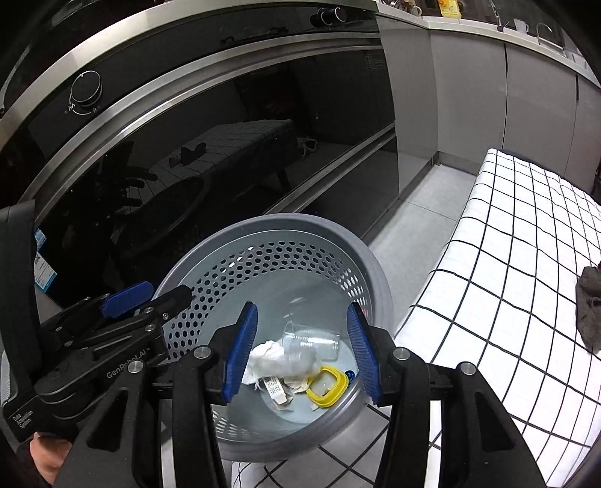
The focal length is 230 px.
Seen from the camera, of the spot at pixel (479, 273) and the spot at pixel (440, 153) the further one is the spot at pixel (440, 153).
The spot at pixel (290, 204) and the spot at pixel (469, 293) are 36.1 cm apart.
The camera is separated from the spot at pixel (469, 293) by 17.0 cm.
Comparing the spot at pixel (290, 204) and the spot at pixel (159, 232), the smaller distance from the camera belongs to the spot at pixel (159, 232).
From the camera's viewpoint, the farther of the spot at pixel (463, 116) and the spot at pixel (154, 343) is the spot at pixel (463, 116).
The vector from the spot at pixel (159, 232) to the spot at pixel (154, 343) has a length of 25.1 cm.
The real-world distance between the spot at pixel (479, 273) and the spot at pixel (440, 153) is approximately 111.5 cm.
